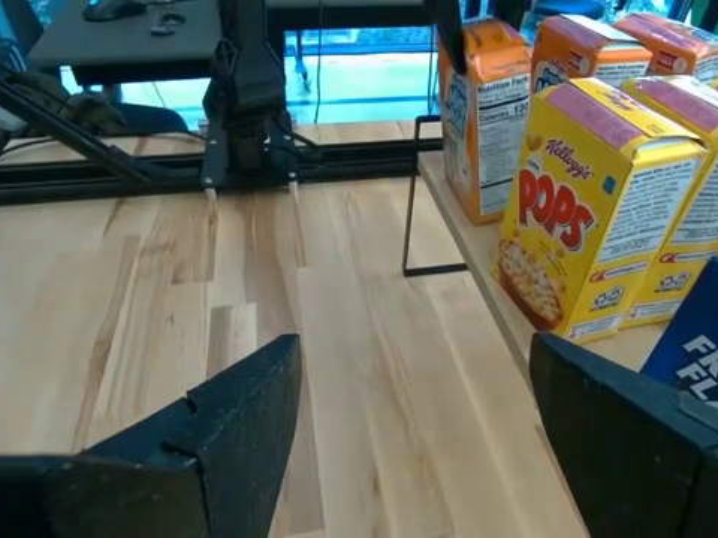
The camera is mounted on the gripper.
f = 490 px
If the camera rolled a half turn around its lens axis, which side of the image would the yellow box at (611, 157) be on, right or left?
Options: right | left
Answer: left
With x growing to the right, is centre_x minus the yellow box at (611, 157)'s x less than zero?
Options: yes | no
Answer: yes
